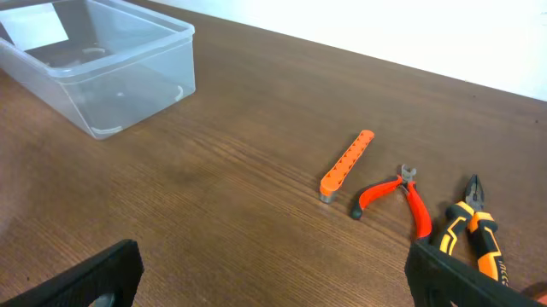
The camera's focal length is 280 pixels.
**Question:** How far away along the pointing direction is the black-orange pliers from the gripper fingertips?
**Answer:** 7 inches

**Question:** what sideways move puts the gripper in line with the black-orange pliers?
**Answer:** Right by 5 inches

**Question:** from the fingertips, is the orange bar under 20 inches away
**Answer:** Yes

